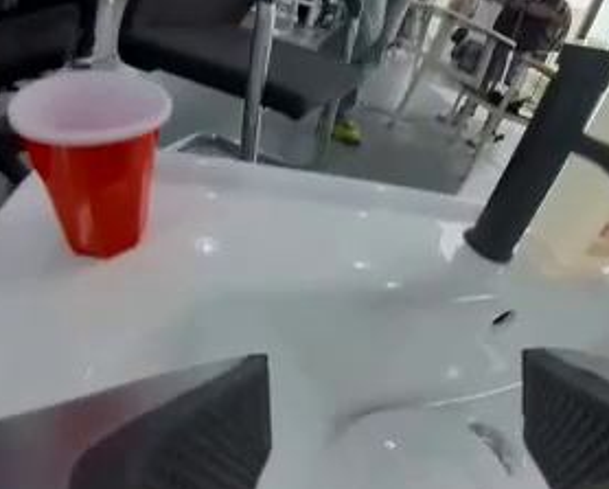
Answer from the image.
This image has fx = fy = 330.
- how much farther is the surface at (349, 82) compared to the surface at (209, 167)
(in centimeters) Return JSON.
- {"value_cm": 53.6}
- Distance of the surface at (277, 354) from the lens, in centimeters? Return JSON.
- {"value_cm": 17.4}
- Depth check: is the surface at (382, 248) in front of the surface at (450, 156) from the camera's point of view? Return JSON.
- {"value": true}
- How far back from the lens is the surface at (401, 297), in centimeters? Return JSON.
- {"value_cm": 21.2}
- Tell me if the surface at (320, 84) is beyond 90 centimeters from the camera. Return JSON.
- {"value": false}
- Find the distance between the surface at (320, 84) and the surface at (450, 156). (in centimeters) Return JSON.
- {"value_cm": 137.9}
